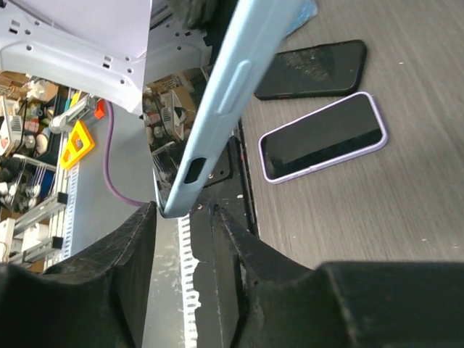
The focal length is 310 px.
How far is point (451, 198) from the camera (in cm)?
29.5
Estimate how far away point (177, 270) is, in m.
0.491
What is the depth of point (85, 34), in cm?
69.5
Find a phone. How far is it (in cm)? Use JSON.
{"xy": [338, 133], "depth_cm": 37.9}
